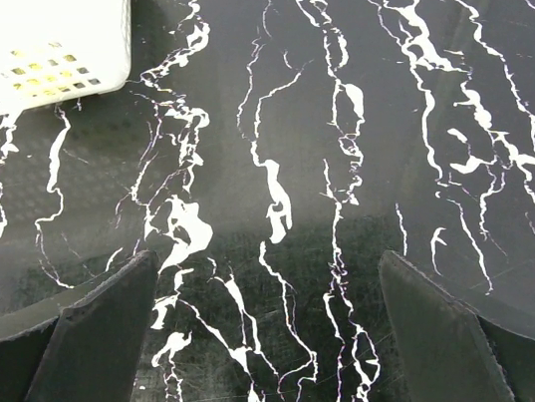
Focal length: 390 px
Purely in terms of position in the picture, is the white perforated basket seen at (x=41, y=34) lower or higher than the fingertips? In the picture, the white perforated basket seen at (x=41, y=34) appears higher than the fingertips.
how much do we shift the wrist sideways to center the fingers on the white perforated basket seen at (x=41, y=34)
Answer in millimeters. Approximately 117 millimeters left.
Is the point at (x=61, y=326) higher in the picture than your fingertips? No.
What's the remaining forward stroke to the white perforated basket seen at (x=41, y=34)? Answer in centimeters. The white perforated basket seen at (x=41, y=34) is 11.7 centimeters ahead.
